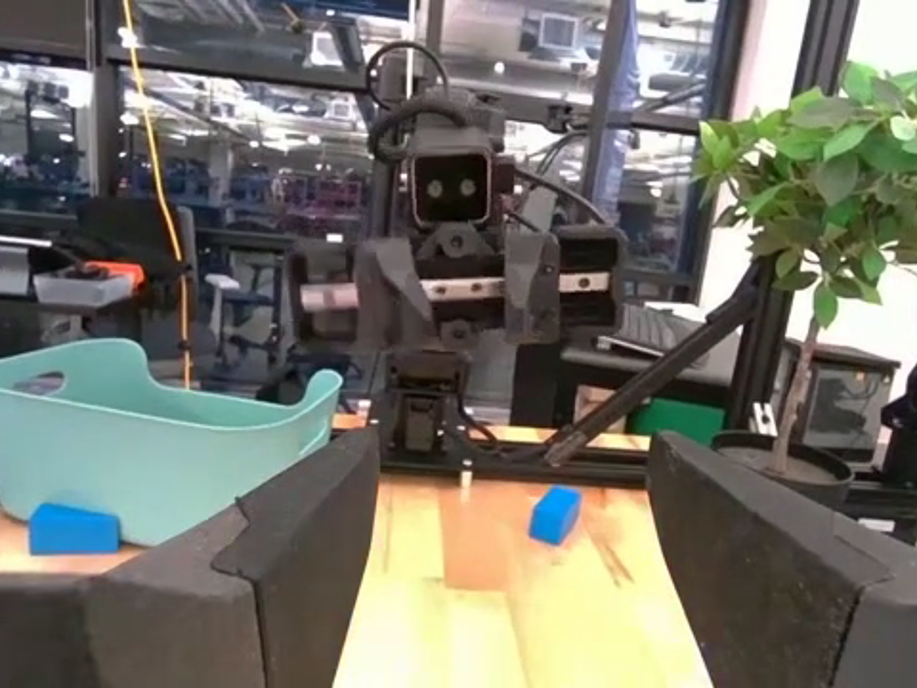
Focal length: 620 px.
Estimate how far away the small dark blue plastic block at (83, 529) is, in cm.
43.4
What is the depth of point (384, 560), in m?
0.50
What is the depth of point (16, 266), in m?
1.64
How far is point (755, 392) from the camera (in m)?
0.67
